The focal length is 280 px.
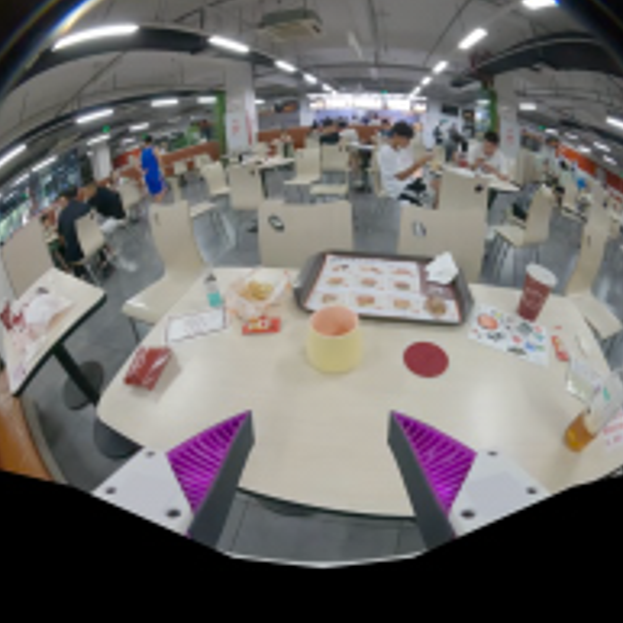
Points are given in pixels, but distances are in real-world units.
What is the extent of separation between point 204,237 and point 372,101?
20.870ft

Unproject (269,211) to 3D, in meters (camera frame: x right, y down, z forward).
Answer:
(-0.160, -0.375, 1.008)

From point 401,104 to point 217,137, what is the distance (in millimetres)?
5103

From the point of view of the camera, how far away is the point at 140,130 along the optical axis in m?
5.638

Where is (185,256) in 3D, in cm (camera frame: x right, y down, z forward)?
(-68.7, -29.8, 141.1)

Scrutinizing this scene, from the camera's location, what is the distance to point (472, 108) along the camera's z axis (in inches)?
204.97

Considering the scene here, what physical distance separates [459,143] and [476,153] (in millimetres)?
2127

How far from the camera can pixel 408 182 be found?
7.950ft

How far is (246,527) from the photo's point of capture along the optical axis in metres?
0.876

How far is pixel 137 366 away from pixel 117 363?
1.539 metres

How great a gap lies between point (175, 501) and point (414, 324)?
1.987 feet

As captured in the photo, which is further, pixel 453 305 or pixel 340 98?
pixel 340 98

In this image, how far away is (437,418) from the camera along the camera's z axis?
1.359ft

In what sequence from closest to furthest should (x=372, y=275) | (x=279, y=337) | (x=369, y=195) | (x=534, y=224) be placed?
1. (x=279, y=337)
2. (x=372, y=275)
3. (x=534, y=224)
4. (x=369, y=195)

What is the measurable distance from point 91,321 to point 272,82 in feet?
24.340

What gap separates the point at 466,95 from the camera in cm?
505.8

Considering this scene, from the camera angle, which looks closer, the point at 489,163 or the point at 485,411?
the point at 485,411

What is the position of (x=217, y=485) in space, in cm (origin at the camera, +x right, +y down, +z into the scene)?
(-3.5, 6.4, 8.5)

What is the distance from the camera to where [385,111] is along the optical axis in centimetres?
620.1

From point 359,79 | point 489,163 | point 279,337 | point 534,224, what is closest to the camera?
point 279,337

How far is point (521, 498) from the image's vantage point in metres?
0.053

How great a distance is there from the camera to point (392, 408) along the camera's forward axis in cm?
44.2

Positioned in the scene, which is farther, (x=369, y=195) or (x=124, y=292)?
(x=369, y=195)
